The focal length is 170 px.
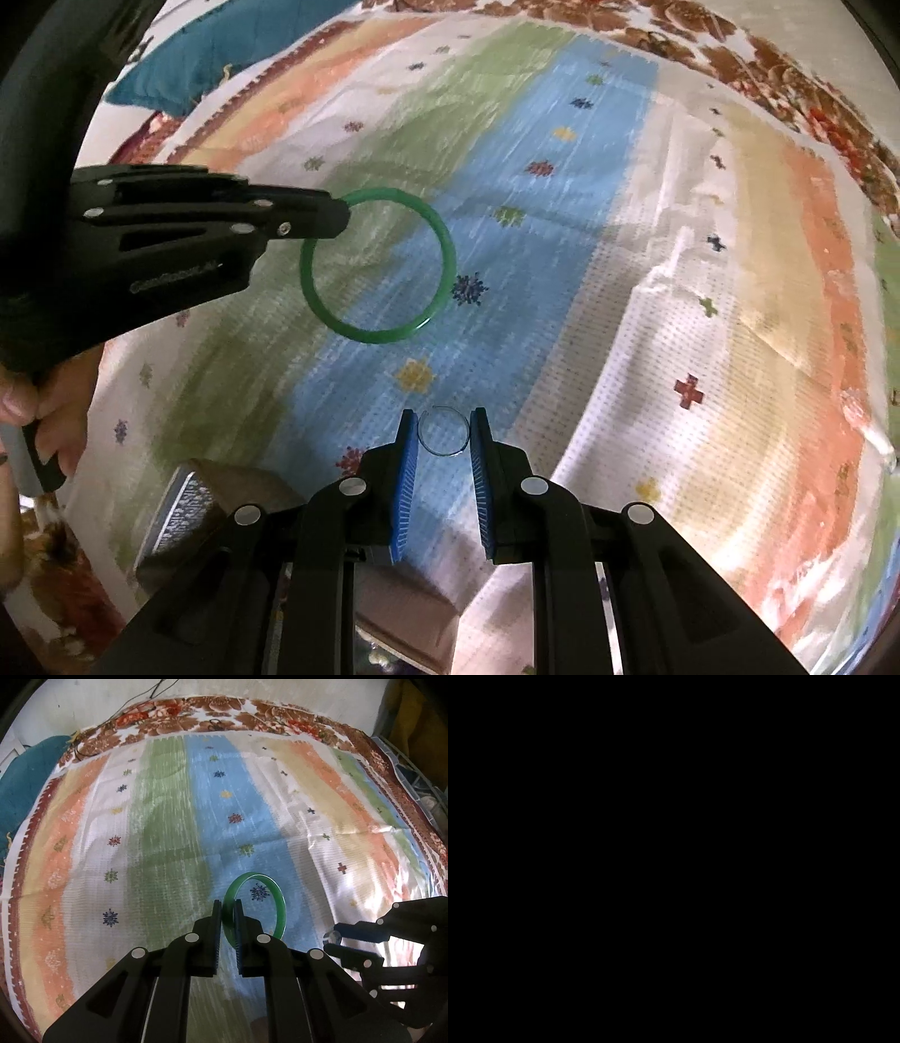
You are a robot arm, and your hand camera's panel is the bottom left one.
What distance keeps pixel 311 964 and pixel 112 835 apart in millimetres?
280

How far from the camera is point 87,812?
23.3 centimetres

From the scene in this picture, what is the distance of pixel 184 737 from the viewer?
37.4cm

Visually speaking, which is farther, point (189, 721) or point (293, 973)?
point (189, 721)

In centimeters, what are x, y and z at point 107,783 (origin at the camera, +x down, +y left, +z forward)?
(-16.9, 25.2, 26.9)

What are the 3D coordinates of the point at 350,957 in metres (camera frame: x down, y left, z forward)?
(0.076, -0.100, 0.098)

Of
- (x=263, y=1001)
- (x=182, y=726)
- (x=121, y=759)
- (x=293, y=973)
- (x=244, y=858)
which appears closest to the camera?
(x=293, y=973)

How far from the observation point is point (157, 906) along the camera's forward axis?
186 mm

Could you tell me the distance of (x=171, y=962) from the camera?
59mm

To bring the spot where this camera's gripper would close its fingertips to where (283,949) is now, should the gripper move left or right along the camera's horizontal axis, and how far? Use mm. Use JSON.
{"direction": "right", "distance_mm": 25}

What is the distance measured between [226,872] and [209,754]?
0.947ft

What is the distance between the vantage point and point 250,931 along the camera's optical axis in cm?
8.6

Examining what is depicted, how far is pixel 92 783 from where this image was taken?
0.888 ft

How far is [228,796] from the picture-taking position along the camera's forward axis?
27.2cm

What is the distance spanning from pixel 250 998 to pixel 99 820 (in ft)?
1.105

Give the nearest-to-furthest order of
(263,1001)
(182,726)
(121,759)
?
(263,1001) < (121,759) < (182,726)

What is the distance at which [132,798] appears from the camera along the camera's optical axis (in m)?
0.253

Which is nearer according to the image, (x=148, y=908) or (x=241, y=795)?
(x=148, y=908)

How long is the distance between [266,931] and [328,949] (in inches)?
3.11

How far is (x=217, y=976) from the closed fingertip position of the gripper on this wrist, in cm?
8.9

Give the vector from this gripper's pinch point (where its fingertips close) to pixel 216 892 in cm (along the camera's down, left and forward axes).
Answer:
(-0.1, 1.2, 6.9)

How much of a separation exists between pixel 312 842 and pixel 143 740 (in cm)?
51.0

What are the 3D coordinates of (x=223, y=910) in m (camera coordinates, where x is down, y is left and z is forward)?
(0.031, 0.003, 0.115)

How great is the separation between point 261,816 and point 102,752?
526 mm

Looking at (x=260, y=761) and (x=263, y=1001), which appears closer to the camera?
(x=263, y=1001)

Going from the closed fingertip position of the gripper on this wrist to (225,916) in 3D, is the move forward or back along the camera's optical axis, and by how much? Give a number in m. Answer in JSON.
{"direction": "back", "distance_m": 0.018}

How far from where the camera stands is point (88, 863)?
0.194 meters
